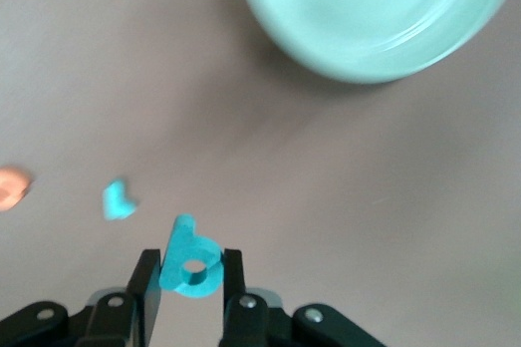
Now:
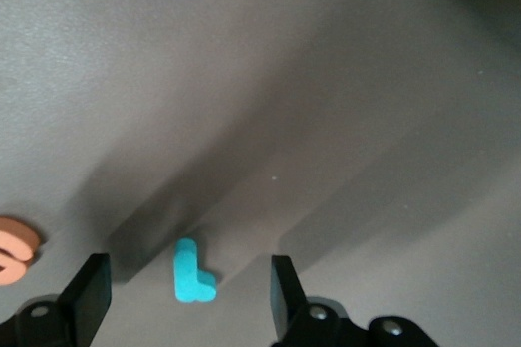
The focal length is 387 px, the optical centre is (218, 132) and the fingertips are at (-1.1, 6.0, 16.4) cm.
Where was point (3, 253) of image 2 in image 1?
[5, 190]
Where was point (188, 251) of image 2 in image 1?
[119, 186]
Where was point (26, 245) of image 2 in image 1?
[21, 184]
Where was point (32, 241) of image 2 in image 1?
[25, 182]
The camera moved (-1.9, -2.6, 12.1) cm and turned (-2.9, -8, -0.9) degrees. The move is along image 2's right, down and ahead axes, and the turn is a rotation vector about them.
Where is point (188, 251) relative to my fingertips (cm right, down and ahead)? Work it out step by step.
Match in image 1: (119, 186)
Lens distortion: small
Corrected for the turn = (119, 186) rotated by (2.9, 8, 0.9) degrees = (175, 164)
Shift in y = 164 - 251 = -87 px
Pixels from centre = 164 - 132 = 32 px
Depth = (focal length × move down - pixels from centre × move ahead) / shift = (387 × (-2.6) - 32 × 12.1) / (-87) = (-1006.2 - 387.2) / (-87) = -1393.4 / (-87) = 16.0 cm
Right of the camera = (x - centre x) × depth / focal length = (188 - 218) × 16.0 / 387 = -1.2 cm
Down from the camera = (y - centre y) × depth / focal length = (251 - 132) × 16.0 / 387 = 4.9 cm
Offset = (right, down, depth) - fingertips = (-1.2, 4.9, 16.0) - (-1.1, 6.0, 16.4) = (-0.1, -1.1, -0.4) cm
Between the fingers? maybe
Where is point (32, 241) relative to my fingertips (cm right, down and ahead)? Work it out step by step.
Match in image 1: (25, 182)
Lens distortion: small
Corrected for the turn = (25, 182) rotated by (2.9, 8, 0.9) degrees = (89, 157)
Shift in y = 157 - 241 = -84 px
Pixels from centre = 157 - 132 = 25 px
Depth = (focal length × move down - pixels from centre × move ahead) / shift = (387 × (-2.6) - 25 × 12.1) / (-84) = (-1006.2 - 302.5) / (-84) = -1308.7 / (-84) = 15.6 cm
Right of the camera = (x - centre x) × depth / focal length = (32 - 218) × 15.6 / 387 = -7.5 cm
Down from the camera = (y - centre y) × depth / focal length = (241 - 132) × 15.6 / 387 = 4.4 cm
Offset = (right, down, depth) - fingertips = (-7.5, 4.4, 15.6) - (-1.1, 6.0, 16.4) = (-6.4, -1.6, -0.8) cm
Between the fingers? no
